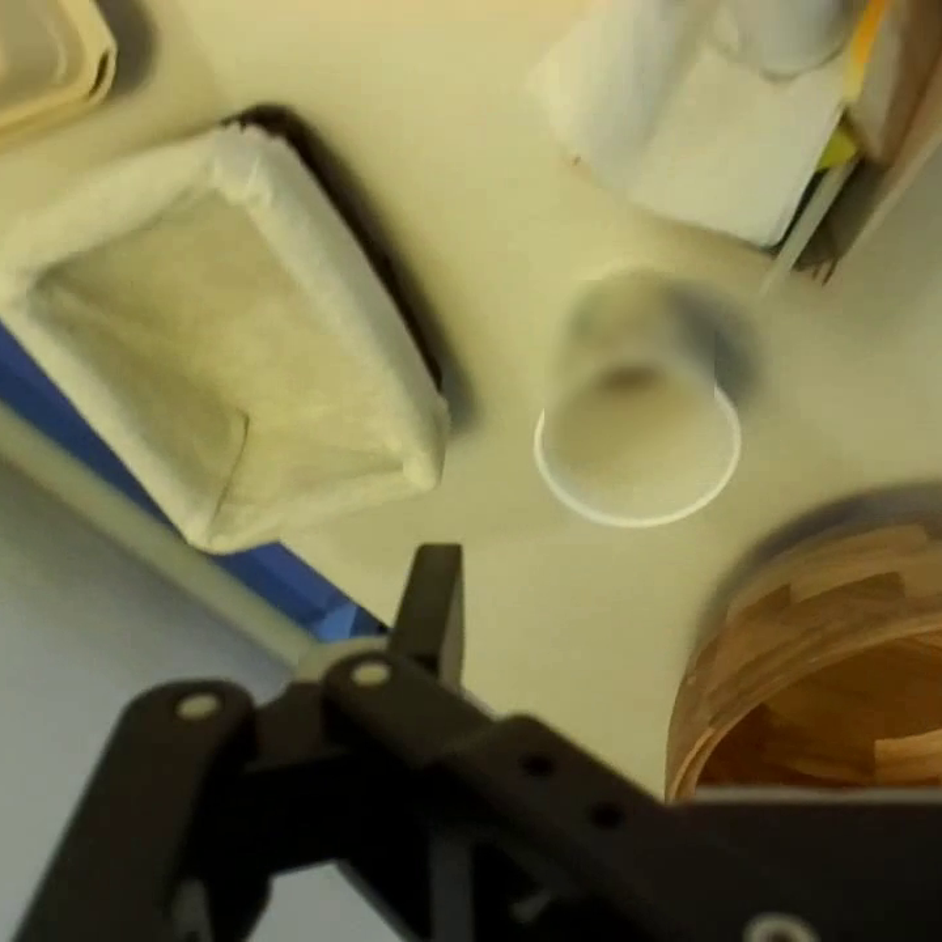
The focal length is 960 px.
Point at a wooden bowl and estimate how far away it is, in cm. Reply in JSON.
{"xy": [803, 628], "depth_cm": 45.8}
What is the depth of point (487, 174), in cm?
46.0
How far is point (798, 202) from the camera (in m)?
0.392
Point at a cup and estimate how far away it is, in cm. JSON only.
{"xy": [637, 446], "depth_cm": 54.2}
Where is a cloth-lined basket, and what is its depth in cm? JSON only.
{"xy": [241, 353], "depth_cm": 50.7}
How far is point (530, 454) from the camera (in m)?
0.564
